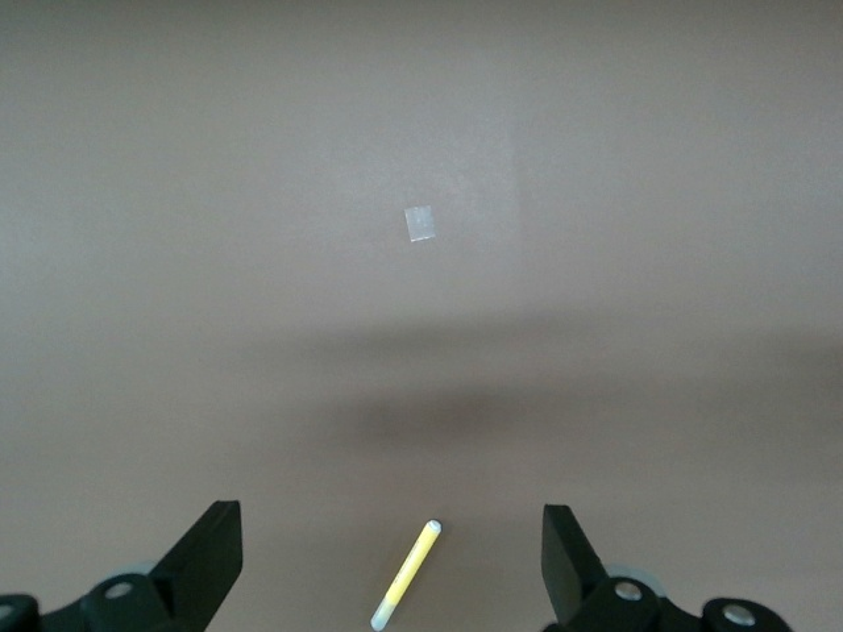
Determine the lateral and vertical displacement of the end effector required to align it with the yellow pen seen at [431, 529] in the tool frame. Move 1.5 cm right and 17.6 cm down.
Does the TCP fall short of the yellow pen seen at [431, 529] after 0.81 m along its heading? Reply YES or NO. NO
